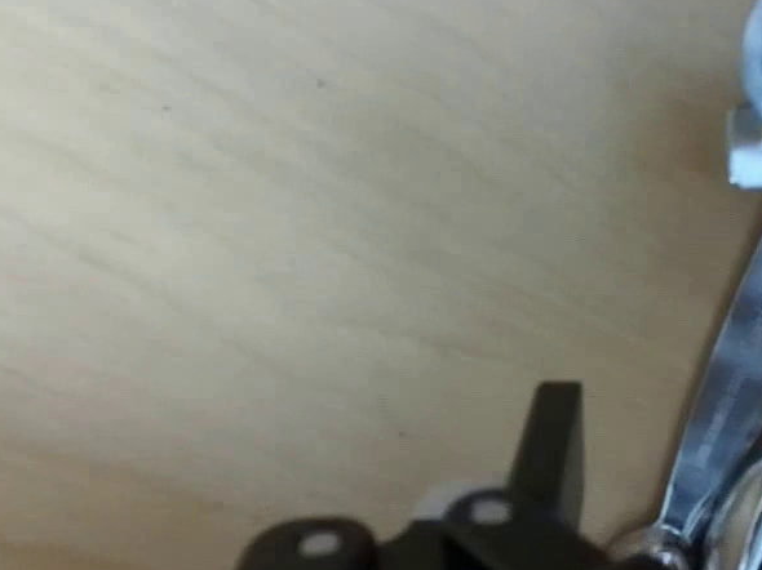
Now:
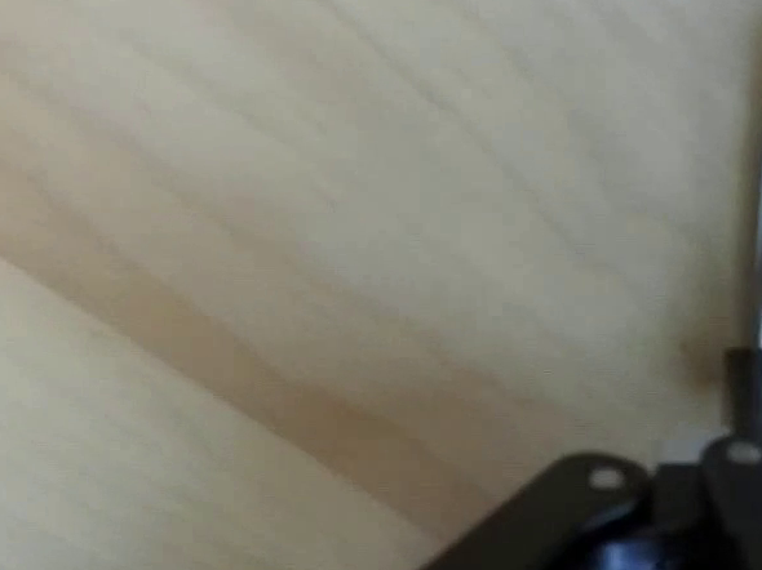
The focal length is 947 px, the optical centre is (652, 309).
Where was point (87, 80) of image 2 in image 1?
out of view
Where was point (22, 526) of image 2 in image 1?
out of view
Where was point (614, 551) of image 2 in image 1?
on the gripper
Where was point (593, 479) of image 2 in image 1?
on the gripper
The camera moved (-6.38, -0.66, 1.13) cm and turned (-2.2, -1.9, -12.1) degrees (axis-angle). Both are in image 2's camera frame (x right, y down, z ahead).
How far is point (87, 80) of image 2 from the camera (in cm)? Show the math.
Same point in image 1: out of view, so can't triangulate
Estimated depth ≈ 14.7 cm
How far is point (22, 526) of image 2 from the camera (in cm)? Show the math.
Same point in image 1: out of view, so can't triangulate
Estimated depth ≈ 16.2 cm
